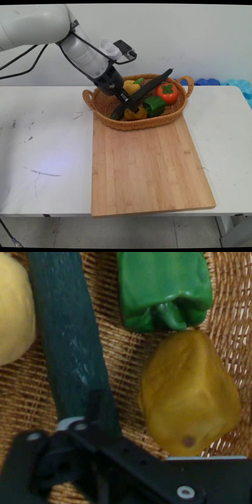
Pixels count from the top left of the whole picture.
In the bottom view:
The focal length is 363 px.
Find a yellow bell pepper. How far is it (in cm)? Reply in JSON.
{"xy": [190, 395], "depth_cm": 21.3}
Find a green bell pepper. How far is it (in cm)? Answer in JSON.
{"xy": [161, 269], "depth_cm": 24.1}
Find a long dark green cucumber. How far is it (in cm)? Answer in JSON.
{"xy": [63, 318], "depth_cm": 22.7}
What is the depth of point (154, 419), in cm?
22.7
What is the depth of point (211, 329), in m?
0.298
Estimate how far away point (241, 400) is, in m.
0.259
